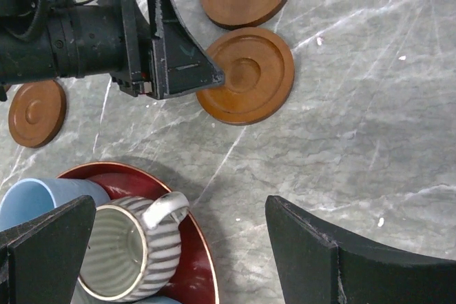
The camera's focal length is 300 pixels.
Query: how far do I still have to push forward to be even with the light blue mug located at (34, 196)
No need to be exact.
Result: ~10 cm.
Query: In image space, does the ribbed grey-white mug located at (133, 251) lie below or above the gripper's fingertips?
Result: Below.
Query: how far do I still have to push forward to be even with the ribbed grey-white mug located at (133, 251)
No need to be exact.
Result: ~6 cm.
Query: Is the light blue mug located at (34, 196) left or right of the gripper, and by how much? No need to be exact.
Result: 17 cm to the left.
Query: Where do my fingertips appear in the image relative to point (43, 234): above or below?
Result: Above.
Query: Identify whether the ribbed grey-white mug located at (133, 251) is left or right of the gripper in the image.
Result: Left.
